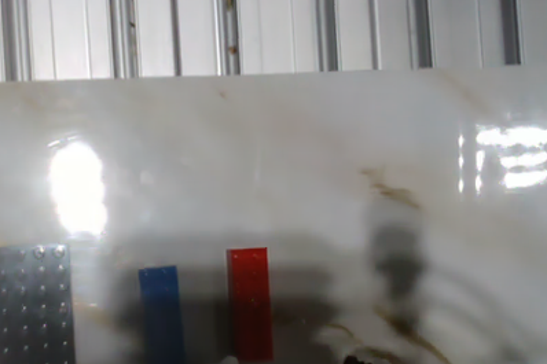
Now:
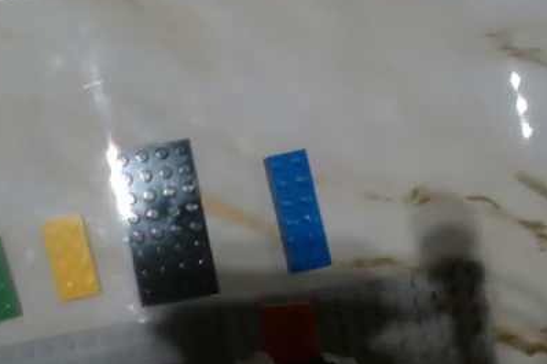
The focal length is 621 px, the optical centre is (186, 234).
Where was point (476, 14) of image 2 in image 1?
[354, 155]
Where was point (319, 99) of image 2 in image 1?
[199, 218]
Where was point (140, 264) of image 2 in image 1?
[3, 361]
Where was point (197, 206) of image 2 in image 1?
[67, 309]
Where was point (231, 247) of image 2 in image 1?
[93, 352]
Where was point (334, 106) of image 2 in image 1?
[212, 226]
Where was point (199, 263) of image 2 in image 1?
out of view
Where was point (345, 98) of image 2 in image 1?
[223, 219]
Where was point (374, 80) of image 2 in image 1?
[253, 206]
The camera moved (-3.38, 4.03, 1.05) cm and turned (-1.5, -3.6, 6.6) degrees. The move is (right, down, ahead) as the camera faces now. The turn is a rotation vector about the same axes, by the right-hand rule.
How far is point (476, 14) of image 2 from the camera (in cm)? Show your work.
In image 1: (354, 155)
Lens distortion: small
Without the rotation = (354, 155) rotated by (1.5, 3.6, -6.6) degrees = (386, 115)
Shift in y = 115 - 14 = 101 px
Pixels from centre = 115 - 234 = -119 px
Depth = (focal length * move down - pixels from centre * move ahead) / shift = (621 * 4.03 - (-119) * 1.05) / 101 = (2502.63 - (-124.95)) / 101 = 2627.58 / 101 = 26.0 cm
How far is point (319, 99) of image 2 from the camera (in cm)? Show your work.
In image 1: (199, 218)
Lens distortion: small
Without the rotation = (199, 218) rotated by (1.5, 3.6, -6.6) degrees = (235, 198)
Shift in y = 198 - 99 = 99 px
Pixels from centre = 198 - 234 = -36 px
Depth = (focal length * move down - pixels from centre * move ahead) / shift = (621 * 4.03 - (-36) * 1.05) / 99 = (2502.63 - (-37.8)) / 99 = 2540.43 / 99 = 25.7 cm
